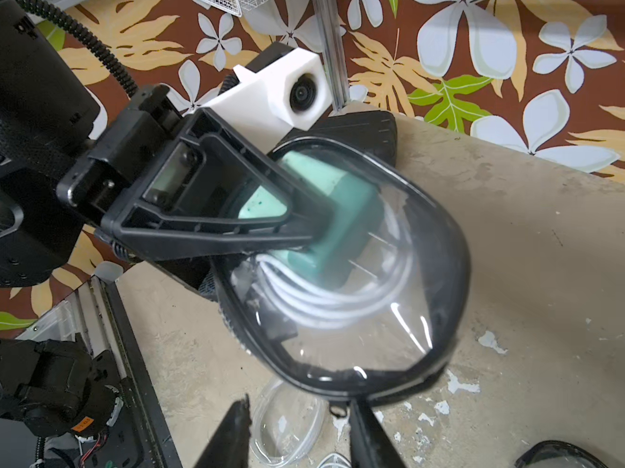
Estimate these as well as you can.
The axial distance from the jaws to the mint green plug at (340,210) is 4.5 cm.
In the wrist camera frame, the gripper points at the mint green plug at (340,210) by going up.
The mint green plug at (340,210) lies to the gripper's right.
